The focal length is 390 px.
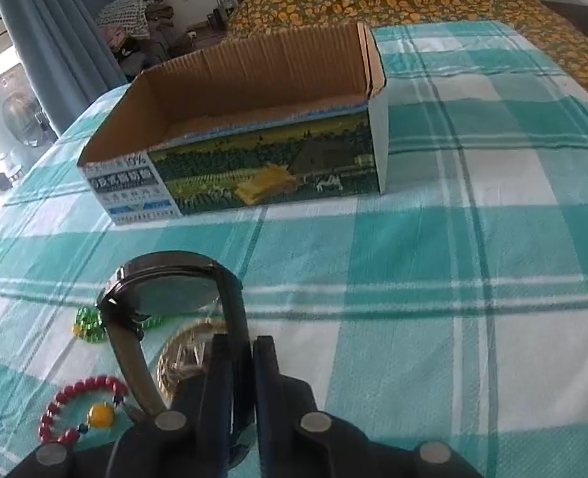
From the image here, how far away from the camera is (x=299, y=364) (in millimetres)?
228

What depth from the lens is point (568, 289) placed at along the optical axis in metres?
0.21

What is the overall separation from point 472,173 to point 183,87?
36.1 cm

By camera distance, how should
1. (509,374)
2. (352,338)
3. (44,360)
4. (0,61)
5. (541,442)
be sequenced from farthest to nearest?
1. (0,61)
2. (44,360)
3. (352,338)
4. (509,374)
5. (541,442)

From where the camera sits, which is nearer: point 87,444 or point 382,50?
point 87,444

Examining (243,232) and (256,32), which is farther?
(256,32)

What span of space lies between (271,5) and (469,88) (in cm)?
176.1

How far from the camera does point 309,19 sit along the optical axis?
1.71m

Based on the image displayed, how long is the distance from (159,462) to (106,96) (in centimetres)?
87.9

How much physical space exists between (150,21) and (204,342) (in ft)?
7.96

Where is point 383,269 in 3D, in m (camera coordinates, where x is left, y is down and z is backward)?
(-0.063, 0.021, -0.265)

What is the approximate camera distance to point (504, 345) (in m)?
0.20

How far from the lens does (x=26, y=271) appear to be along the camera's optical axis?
361 mm

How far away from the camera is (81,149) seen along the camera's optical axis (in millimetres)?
565

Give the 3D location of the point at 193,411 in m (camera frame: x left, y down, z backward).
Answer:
(0.021, 0.037, -0.075)

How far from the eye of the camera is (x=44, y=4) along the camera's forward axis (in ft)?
4.27

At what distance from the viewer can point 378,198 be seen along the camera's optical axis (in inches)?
12.45
